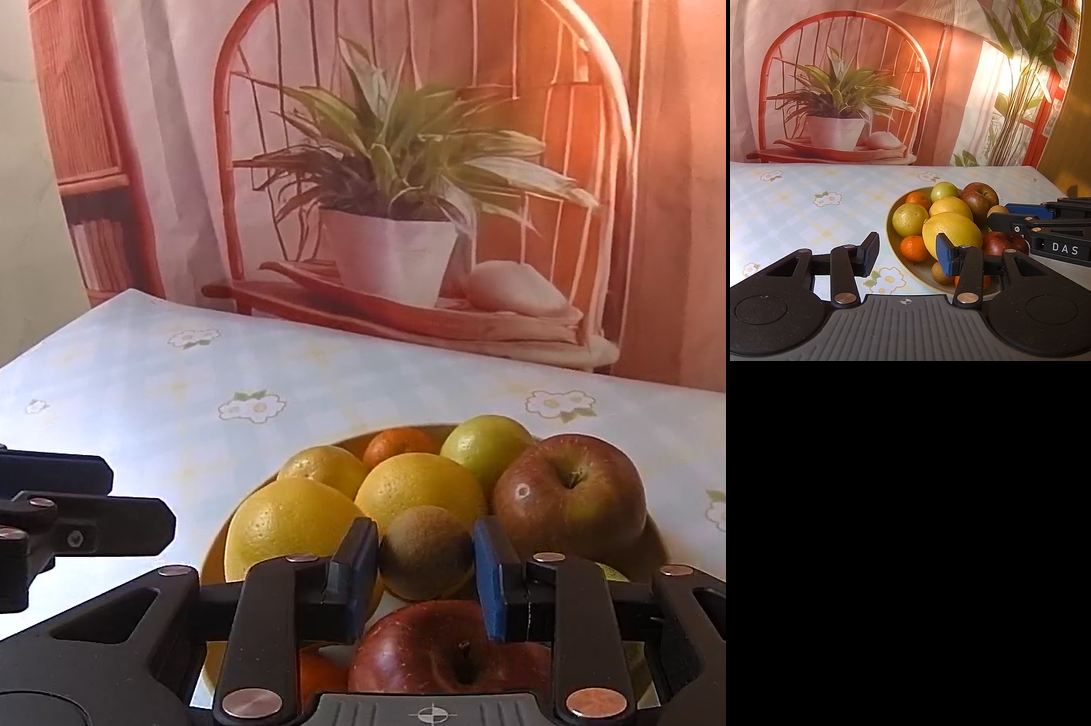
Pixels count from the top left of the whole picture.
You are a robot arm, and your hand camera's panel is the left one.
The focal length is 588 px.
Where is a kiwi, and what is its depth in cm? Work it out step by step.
Position in the image: (426, 545)
Edges: (425, 505), (428, 600)
Size in pixels = sqrt((428 - 425)**2 + (600 - 505)**2) = 95 px
True size ~ 2.3 cm
Distance from the camera = focal length * true size / size in pixels = 588 * 2.3 / 95 = 14.2 cm
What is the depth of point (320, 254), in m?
0.569
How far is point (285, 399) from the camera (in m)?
0.387
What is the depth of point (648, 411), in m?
0.356
